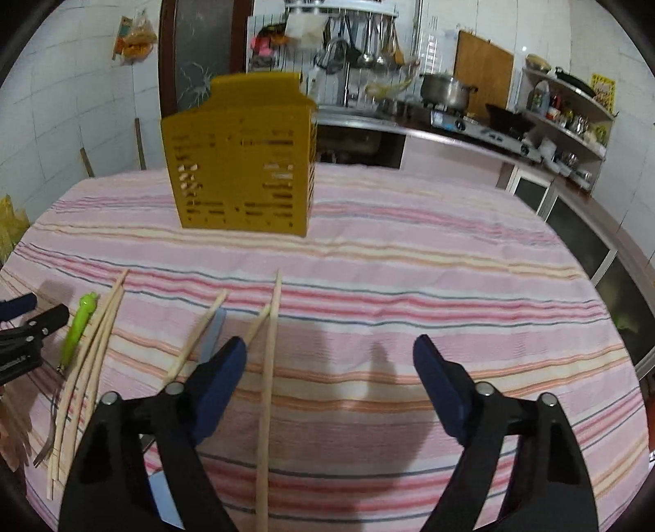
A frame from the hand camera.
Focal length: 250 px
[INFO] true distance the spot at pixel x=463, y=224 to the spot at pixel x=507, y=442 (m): 0.26
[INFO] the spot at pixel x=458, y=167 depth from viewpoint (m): 0.97
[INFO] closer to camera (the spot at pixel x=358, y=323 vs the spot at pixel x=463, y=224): spot at pixel x=358, y=323
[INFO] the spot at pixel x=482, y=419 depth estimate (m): 0.05
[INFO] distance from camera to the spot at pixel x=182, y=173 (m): 0.21
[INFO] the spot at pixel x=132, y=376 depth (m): 0.12
